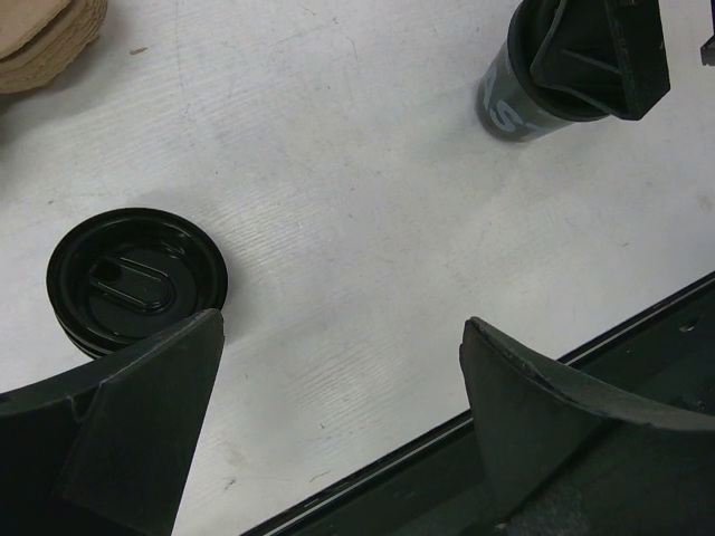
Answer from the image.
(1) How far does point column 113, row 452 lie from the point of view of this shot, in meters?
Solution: Point column 113, row 452 sits about 0.085 m away.
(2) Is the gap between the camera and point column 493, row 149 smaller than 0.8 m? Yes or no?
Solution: Yes
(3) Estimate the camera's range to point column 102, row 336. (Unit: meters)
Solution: That's 0.219 m.
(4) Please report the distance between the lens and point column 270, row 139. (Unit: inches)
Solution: Depth: 12.8 in.
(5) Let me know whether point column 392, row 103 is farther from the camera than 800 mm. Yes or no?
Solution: No
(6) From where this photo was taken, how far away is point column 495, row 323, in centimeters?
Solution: Roughly 34.5 cm from the viewpoint.
